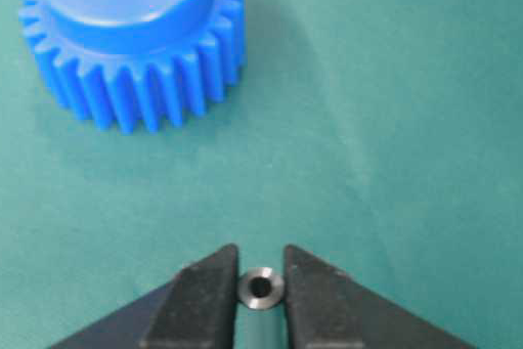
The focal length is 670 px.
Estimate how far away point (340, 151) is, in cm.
23.9
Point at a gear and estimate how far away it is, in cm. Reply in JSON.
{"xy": [131, 55], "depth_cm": 22.1}
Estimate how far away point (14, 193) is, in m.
0.233
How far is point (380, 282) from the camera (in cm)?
21.4
